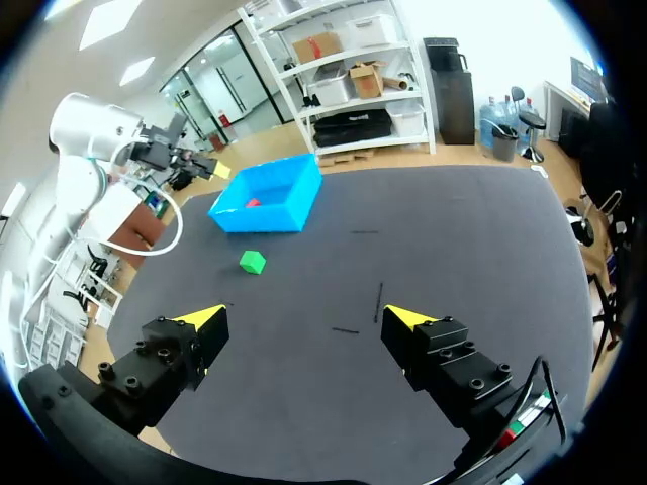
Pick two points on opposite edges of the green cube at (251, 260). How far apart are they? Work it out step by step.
Actual size ≈ 4.4 cm
Edge pixels: (242, 256), (264, 267)
Size in pixels = √((264 - 242)² + (267 - 256)²) = 25 px
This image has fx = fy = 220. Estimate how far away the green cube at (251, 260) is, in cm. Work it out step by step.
Depth = focal length × actual size / size in pixels = 220 × 4.4 / 25 = 38.7 cm
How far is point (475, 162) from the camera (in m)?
1.253
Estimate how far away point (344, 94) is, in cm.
136.5
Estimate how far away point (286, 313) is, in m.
0.303
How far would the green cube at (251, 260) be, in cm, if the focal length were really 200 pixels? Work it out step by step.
Depth = focal length × actual size / size in pixels = 200 × 4.4 / 25 = 35.2 cm
